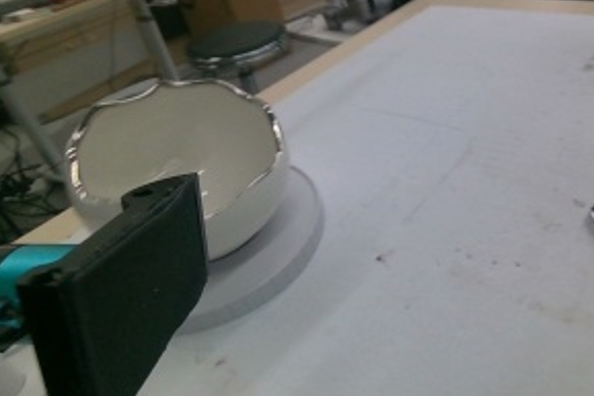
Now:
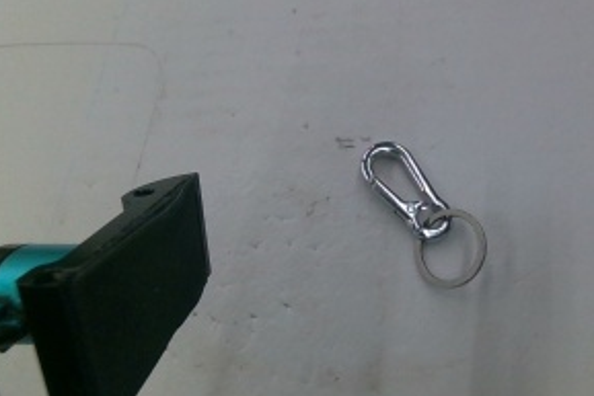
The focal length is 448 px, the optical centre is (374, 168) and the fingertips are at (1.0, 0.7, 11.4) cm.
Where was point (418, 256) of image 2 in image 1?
out of view
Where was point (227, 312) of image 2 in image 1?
[478, 255]
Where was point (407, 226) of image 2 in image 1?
out of view
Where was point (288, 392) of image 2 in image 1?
[507, 305]
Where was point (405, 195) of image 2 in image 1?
out of view
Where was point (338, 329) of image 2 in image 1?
[549, 285]
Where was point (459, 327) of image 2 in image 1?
out of view
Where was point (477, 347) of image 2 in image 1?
out of view
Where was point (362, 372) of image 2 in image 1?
[561, 311]
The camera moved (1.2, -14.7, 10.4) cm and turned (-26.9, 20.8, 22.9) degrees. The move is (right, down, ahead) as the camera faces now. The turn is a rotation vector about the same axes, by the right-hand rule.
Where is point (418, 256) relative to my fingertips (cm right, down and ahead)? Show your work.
Same point in image 1: out of view, so can't triangulate
Depth by eye ≈ 18.0 cm
Right of the camera = (x - centre x) · depth / focal length = (418 - 374) · 18.0 / 448 = 1.8 cm
Down from the camera = (y - centre y) · depth / focal length = (256 - 168) · 18.0 / 448 = 3.5 cm
From the fingertips = (right, down, depth) - fingertips = (1.8, 3.5, 18.0) - (1.0, 0.7, 11.4) = (0.8, 2.8, 6.6) cm
Would the fingertips close on that exact spot? no
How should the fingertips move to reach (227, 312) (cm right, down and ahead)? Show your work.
Same point in image 1: (478, 255)
Lens distortion: small
Without the rotation = (478, 255) rotated by (26.9, -20.8, -22.9) degrees = (298, 29)
Disparity in y = 29 - 312 = -283 px
Pixels from centre = 29 - 168 = -139 px
Depth = (focal length · move down - pixels from centre · move ahead) / disparity = (448 · (-14.7) - (-139) · 10.4) / (-283) = (-6585.6 - (-1445.6)) / (-283) = -5140 / (-283) = 18.2 cm
Right of the camera = (x - centre x) · depth / focal length = (227 - 374) · 18.2 / 448 = -6.0 cm
Down from the camera = (y - centre y) · depth / focal length = (312 - 168) · 18.2 / 448 = 5.8 cm
From the fingertips = (right, down, depth) - fingertips = (-6.0, 5.8, 18.2) - (1.0, 0.7, 11.4) = (-7.0, 5.1, 6.8) cm
Would the fingertips close on that exact spot? no
